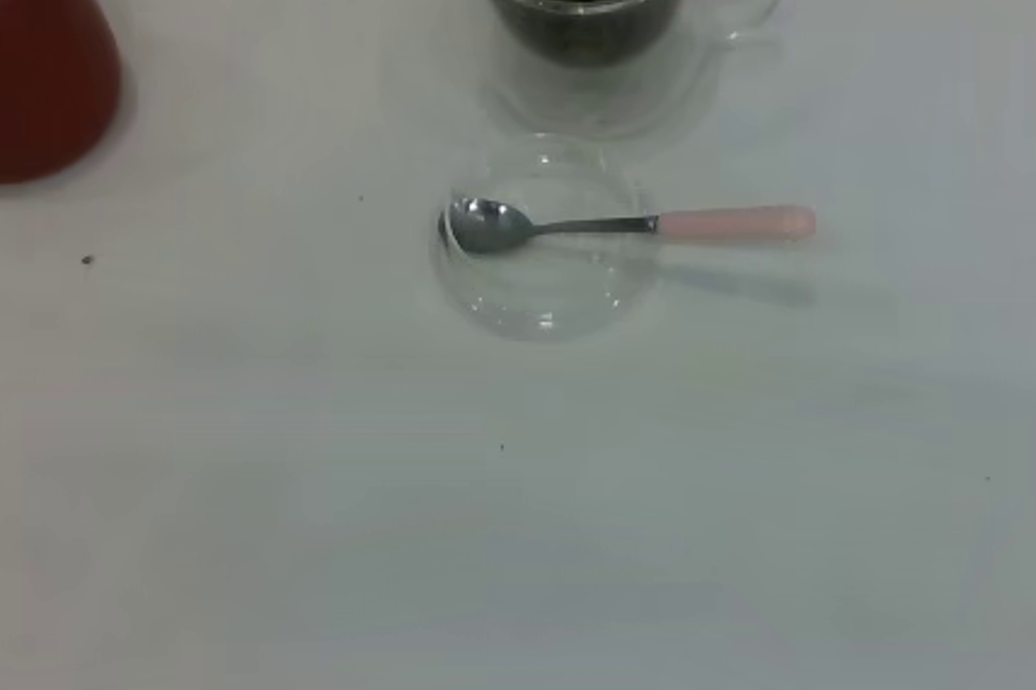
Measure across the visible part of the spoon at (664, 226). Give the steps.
Actual span ≈ 14.1 cm
Endpoints: (451, 226), (814, 226)
Span in pixels = 814 − 451 = 363 px
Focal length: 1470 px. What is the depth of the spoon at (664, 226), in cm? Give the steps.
Distance from the camera = focal length × actual span ÷ span in pixels = 1470 × 14.1 ÷ 363 = 57.1 cm
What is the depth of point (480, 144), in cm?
60.0
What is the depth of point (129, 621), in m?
0.50
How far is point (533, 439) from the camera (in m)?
0.53
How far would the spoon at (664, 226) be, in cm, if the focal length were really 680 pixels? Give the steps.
Distance from the camera = focal length × actual span ÷ span in pixels = 680 × 14.1 ÷ 363 = 26.4 cm
